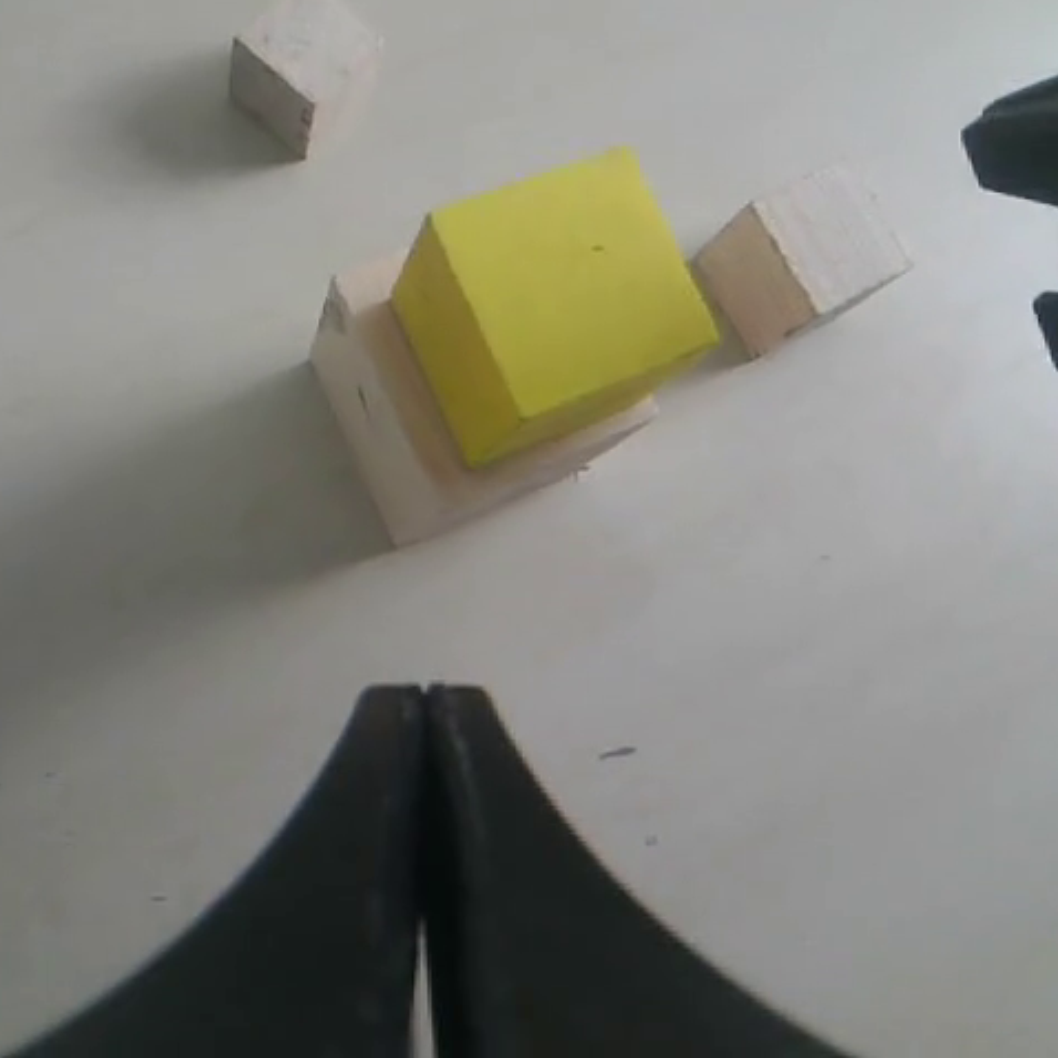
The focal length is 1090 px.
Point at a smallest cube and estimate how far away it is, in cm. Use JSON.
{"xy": [808, 251], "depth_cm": 40.2}
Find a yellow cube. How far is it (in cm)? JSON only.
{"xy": [547, 304], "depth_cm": 27.7}
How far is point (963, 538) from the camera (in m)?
0.442
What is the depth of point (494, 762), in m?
0.097
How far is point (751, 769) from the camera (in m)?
0.403
